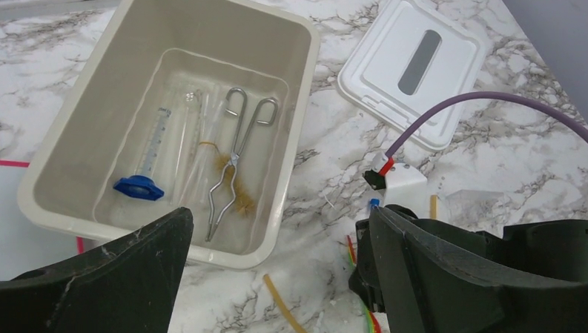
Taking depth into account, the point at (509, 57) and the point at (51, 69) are 31.6 inches apart.
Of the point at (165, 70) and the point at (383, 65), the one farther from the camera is the point at (383, 65).
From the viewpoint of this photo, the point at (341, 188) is 18.5 inches away.
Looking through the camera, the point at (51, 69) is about 17.7 inches away.
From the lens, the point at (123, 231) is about 10.2 inches away.
